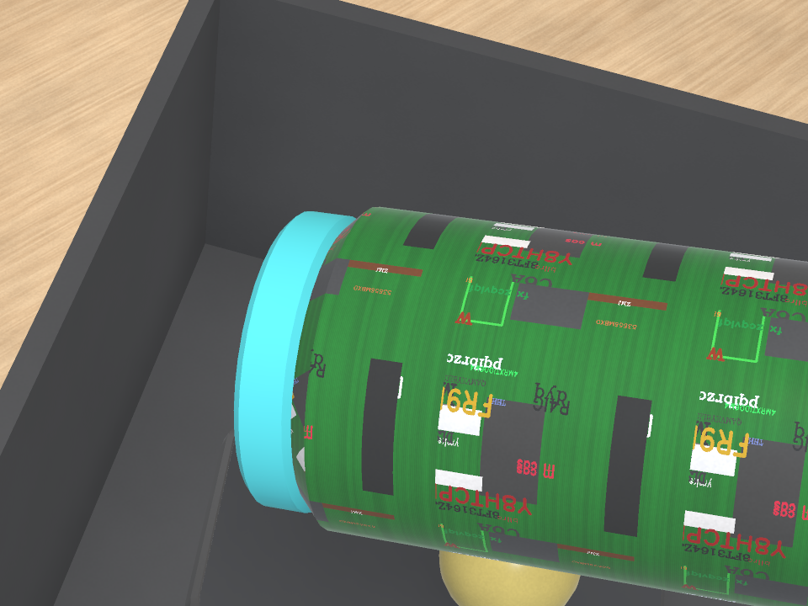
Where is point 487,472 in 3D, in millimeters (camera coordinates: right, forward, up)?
(19, 408, -39)

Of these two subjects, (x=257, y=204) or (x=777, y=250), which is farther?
(x=257, y=204)

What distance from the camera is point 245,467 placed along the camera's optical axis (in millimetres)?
433

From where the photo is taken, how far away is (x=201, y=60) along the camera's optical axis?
50.9 centimetres

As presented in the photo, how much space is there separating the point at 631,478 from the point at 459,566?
0.292 ft

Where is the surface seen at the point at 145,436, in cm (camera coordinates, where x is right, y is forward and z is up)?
(-8.1, 54.8, -4.2)

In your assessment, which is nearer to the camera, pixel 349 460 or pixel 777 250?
pixel 349 460

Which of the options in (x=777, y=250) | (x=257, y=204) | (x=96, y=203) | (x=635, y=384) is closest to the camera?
(x=635, y=384)

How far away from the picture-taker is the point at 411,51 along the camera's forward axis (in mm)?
510

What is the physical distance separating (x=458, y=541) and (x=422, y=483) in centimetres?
2.2

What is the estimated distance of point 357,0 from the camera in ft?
2.257

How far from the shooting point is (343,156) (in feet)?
1.805

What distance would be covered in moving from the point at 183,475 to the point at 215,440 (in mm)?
16

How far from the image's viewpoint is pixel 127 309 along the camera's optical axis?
50.0cm

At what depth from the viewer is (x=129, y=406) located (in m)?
0.542

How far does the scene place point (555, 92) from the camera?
20.01 inches

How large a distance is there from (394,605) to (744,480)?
13.1cm
